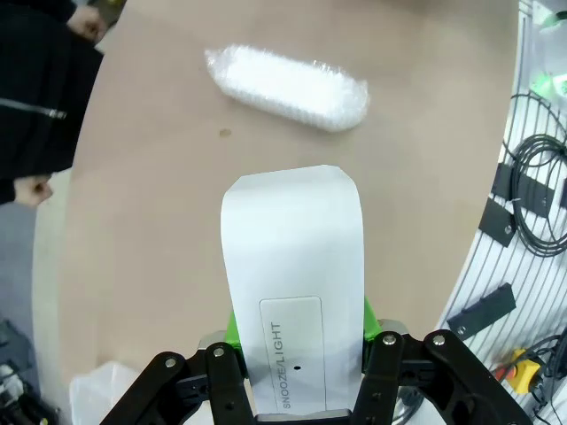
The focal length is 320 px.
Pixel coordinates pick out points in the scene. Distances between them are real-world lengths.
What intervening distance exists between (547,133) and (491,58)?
0.896 feet

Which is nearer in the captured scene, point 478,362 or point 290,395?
point 478,362

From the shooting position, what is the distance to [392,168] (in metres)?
0.381

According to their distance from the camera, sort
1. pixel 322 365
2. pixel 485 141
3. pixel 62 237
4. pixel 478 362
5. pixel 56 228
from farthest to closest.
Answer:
pixel 56 228 → pixel 62 237 → pixel 485 141 → pixel 322 365 → pixel 478 362

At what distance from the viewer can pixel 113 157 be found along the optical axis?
42.2 centimetres

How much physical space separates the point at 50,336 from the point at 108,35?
189.1cm

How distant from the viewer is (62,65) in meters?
0.421

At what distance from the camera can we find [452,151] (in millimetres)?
369

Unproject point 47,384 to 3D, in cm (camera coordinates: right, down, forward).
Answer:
(-178.1, 127.8, 169.9)

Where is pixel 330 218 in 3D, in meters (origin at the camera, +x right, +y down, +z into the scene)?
(0.015, 0.001, 0.099)

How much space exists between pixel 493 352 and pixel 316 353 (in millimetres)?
658

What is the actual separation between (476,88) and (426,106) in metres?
0.084

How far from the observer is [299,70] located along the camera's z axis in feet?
1.001

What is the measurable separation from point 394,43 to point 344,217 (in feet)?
1.200

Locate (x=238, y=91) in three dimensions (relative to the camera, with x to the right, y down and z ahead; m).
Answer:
(-0.047, -0.131, 0.319)

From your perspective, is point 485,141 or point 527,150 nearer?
point 485,141

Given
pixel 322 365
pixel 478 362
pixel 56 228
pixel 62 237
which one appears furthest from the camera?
pixel 56 228

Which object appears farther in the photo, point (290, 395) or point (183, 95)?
point (183, 95)

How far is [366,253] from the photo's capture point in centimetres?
39.9

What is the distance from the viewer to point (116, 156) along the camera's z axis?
421mm

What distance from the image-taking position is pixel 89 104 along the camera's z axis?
0.417 meters

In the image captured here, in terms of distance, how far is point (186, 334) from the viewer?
445mm

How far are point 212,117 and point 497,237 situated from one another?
0.525 meters
